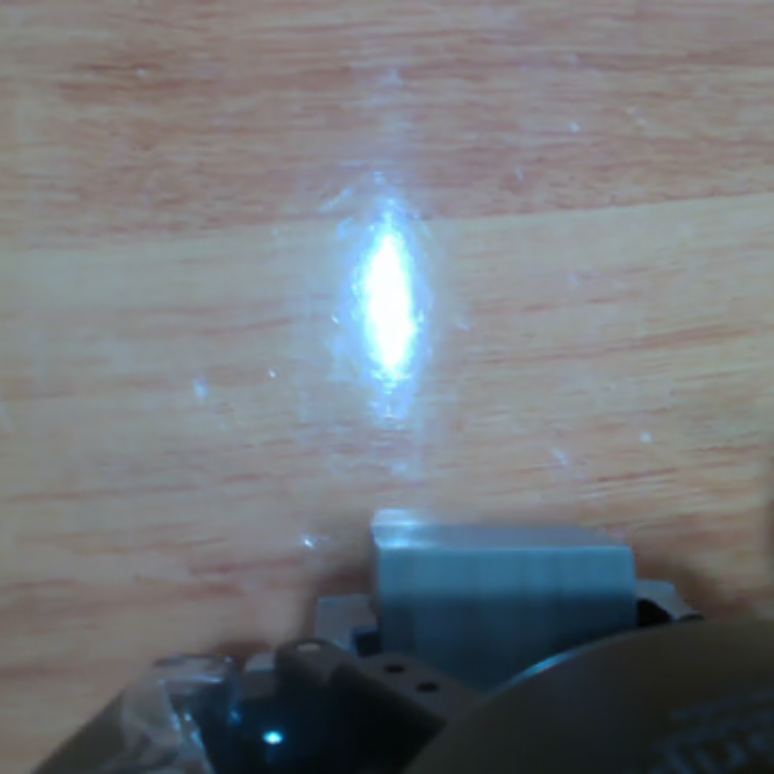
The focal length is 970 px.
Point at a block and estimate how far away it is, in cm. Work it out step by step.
Location: (499, 590)
Edge pixels: (377, 592), (631, 617)
Apparent size = √((631 - 377)² + (617 - 592)²) = 255 px
Actual size ≈ 4.7 cm
Distance from the camera = focal length · actual size / apparent size = 970 · 4.7 / 255 = 17.9 cm
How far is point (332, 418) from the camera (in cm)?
23.7
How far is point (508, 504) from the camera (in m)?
0.23
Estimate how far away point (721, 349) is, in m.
0.23
